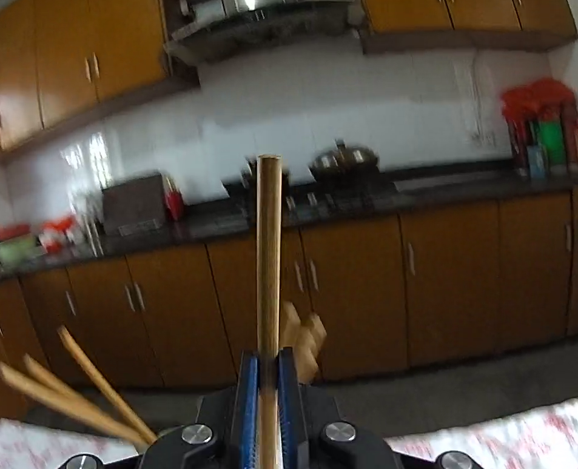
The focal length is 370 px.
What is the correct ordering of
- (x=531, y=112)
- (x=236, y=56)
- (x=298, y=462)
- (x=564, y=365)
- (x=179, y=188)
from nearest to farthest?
(x=298, y=462), (x=564, y=365), (x=531, y=112), (x=236, y=56), (x=179, y=188)

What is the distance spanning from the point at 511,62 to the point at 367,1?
0.944m

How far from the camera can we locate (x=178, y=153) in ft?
6.533

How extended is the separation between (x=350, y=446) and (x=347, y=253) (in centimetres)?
135.3

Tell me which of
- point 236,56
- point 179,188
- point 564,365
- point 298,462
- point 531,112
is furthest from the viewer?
point 179,188

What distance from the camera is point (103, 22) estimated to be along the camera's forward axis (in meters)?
1.507

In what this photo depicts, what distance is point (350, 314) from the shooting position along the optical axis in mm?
1455

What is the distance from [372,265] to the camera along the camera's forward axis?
4.612 feet

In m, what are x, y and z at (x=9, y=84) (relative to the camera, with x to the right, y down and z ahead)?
(-1.618, -0.937, 1.623)

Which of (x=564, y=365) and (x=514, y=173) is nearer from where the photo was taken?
(x=564, y=365)

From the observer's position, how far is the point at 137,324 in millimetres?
1572

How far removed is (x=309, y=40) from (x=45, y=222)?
203.1cm

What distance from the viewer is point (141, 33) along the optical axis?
1506mm

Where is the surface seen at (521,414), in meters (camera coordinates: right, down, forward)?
(0.867, 0.632, 1.062)

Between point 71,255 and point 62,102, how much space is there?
2.677 feet

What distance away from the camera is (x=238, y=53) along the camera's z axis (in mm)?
1776

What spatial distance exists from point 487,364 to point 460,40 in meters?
1.536

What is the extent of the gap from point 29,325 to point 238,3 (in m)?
1.969

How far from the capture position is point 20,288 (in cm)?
164.1

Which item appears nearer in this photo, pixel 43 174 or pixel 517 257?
pixel 517 257

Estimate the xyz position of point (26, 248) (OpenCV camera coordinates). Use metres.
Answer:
(-1.666, 0.057, 1.967)

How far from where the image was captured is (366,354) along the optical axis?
4.883ft
